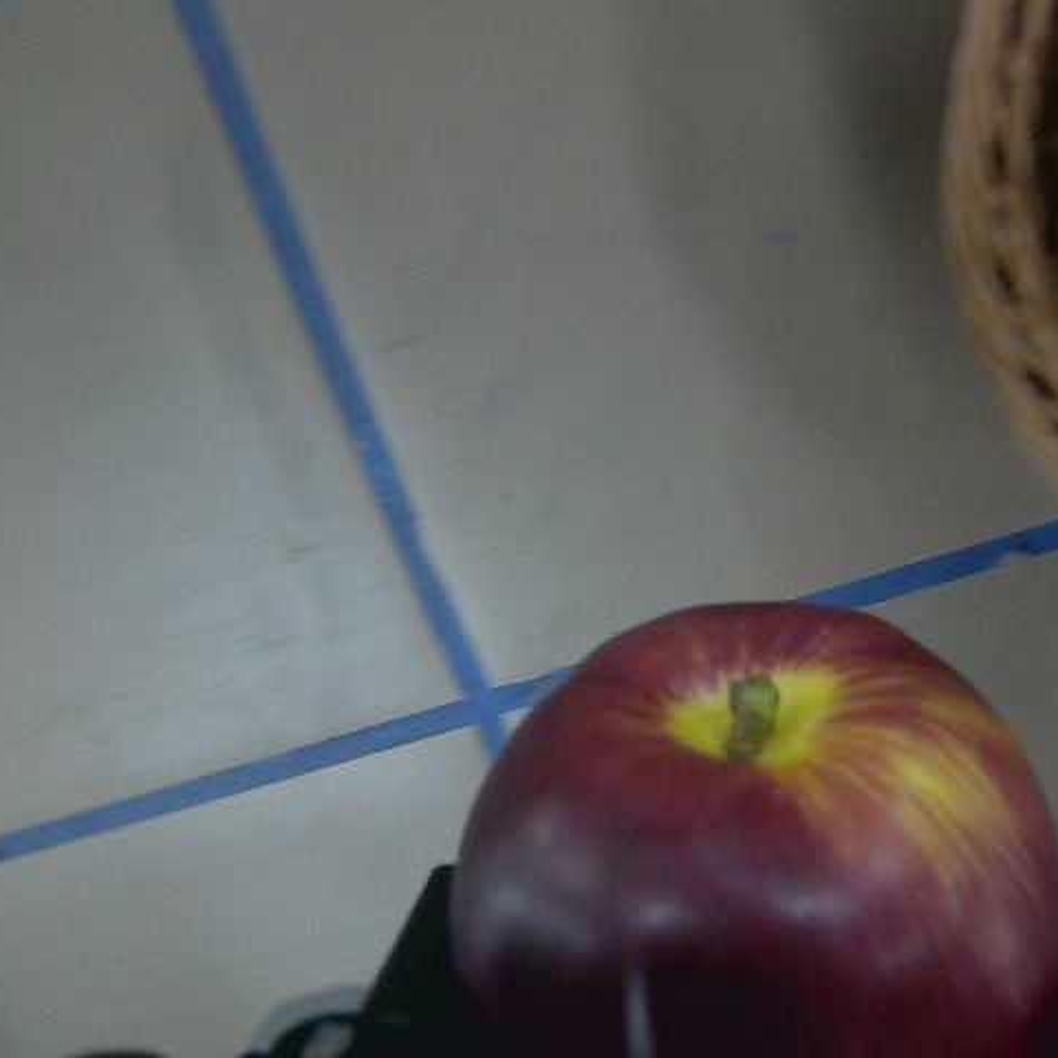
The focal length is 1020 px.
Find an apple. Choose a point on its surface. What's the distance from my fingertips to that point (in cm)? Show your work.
Where the fingertips would meet: at (737, 901), depth ≈ 16.0 cm
Apple: at (768, 838), depth ≈ 10.7 cm
Ahead = object depth - fingertip depth = 10.7 - 16.0 = -5.3 cm
Right of the fingertips ≈ -0.1 cm
Down from the fingertips ≈ -2.6 cm
Distance = √(ahead² + right² + down²) = √((-5.3)² + (-0.1)² + (-2.6)²) = 5.9 cm
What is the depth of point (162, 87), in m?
0.261
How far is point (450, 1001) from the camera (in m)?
0.120
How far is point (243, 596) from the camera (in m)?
0.316
